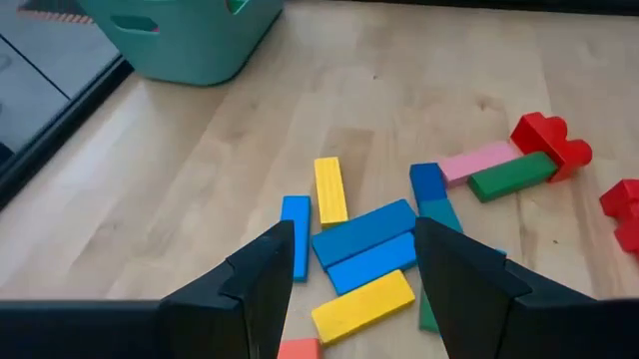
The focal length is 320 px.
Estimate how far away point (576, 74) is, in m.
0.38
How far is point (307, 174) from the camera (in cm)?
32.5
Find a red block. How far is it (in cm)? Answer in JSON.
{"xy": [540, 134], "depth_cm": 29.4}
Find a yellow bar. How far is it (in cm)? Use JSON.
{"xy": [362, 307], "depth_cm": 23.2}
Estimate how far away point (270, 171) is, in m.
0.33
